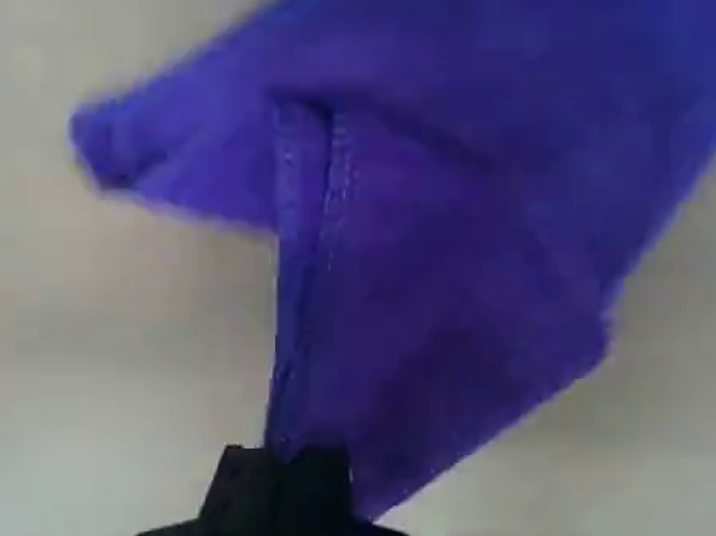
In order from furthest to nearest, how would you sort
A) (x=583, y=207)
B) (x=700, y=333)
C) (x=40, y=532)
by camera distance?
(x=40, y=532) → (x=700, y=333) → (x=583, y=207)

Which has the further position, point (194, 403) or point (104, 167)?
point (194, 403)

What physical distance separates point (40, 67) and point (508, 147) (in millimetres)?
163

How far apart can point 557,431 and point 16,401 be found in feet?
0.88

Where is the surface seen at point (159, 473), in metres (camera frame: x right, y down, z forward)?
(-0.108, 0.112, 0.328)

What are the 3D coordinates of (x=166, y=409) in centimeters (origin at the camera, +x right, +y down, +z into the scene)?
(-9.5, 7.0, 29.8)

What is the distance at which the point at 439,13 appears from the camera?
190mm

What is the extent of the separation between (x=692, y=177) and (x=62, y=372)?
28.0cm

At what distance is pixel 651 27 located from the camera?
0.624 feet

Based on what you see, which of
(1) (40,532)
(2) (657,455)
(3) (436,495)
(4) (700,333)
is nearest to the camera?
(4) (700,333)

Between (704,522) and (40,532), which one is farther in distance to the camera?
(40,532)

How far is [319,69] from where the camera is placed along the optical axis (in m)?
0.20

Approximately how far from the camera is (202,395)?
0.953 ft

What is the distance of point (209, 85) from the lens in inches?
8.07

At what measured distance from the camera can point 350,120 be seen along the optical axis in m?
0.20

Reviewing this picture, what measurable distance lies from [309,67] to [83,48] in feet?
0.25

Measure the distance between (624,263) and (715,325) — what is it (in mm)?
46

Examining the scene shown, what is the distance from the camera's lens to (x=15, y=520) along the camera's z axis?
36.7 centimetres

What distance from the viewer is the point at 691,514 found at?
31.1cm

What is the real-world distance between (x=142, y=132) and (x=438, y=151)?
10.4 centimetres

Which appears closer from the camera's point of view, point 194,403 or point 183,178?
point 183,178

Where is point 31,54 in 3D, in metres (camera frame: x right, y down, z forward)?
(-0.112, -0.073, 0.205)

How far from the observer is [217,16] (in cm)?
19.5
